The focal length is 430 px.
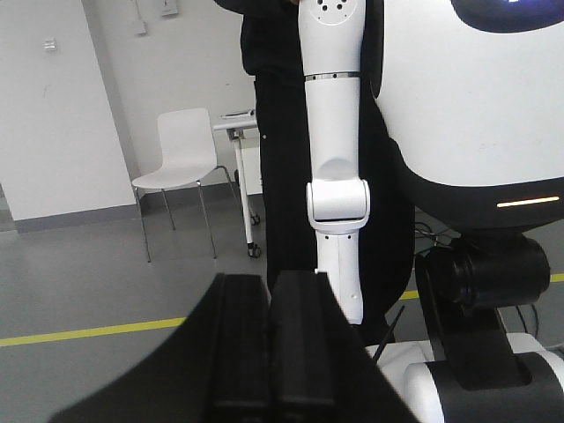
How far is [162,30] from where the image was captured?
3366 millimetres

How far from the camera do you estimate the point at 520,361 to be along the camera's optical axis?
0.85 m

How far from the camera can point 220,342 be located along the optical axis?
0.09 metres

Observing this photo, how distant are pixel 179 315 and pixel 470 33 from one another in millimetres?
1862

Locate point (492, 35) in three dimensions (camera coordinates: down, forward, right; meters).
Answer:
(-0.189, 0.529, 0.267)

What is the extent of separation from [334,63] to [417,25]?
0.423ft

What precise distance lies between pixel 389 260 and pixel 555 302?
44.48 inches

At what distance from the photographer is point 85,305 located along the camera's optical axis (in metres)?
2.36

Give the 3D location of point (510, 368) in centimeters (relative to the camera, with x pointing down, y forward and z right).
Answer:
(33.9, 83.6, 45.9)

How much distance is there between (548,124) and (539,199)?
0.10 metres

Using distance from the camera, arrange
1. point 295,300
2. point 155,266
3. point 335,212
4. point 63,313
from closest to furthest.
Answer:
point 295,300, point 335,212, point 63,313, point 155,266

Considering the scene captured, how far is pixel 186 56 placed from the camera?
3.43 m

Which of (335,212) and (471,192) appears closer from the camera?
(471,192)

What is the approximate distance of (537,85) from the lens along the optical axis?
53.8 centimetres

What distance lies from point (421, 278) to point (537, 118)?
0.55 m

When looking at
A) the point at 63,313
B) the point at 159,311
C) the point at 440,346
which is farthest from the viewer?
the point at 63,313

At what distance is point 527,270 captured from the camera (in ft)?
2.23

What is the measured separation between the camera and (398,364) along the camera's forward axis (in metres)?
1.07

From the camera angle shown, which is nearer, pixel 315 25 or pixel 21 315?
pixel 315 25

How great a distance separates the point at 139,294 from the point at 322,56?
2.03 meters

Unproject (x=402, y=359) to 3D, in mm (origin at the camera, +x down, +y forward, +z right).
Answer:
(415, 1083, 326)

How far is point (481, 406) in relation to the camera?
79.7 cm

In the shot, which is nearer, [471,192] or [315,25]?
[471,192]
